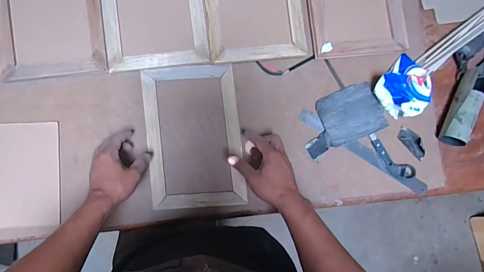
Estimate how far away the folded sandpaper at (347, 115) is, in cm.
66.4
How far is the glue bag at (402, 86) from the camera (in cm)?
65.3
